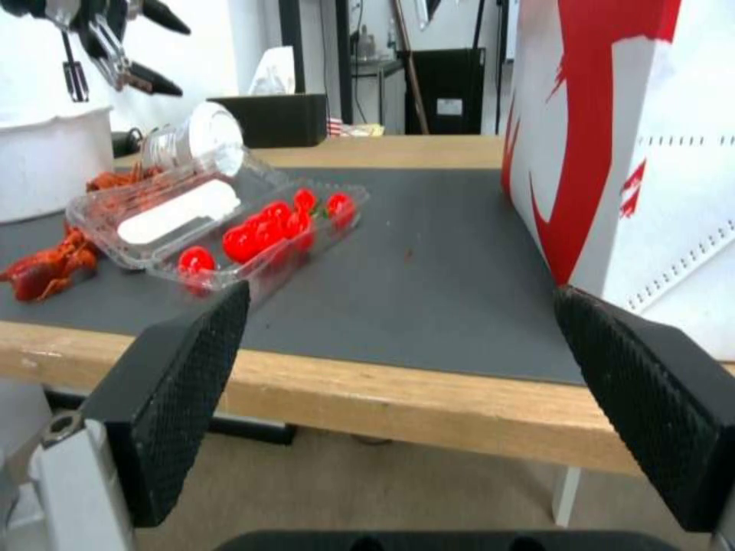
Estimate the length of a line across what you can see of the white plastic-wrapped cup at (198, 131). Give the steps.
Real size: about 14.5 cm
Edge pixels: (142, 150), (235, 119)
Apparent size = sqrt((235 - 142)^2 + (150 - 119)^2) = 98 px
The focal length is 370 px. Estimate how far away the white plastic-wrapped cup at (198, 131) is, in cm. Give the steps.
Depth = focal length * real size / apparent size = 370 * 14.5 / 98 = 54.7 cm
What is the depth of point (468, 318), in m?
0.261
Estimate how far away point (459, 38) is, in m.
2.533
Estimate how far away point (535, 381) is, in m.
0.209
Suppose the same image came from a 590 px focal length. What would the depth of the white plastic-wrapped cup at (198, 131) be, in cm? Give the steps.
Depth = focal length * real size / apparent size = 590 * 14.5 / 98 = 87.3 cm
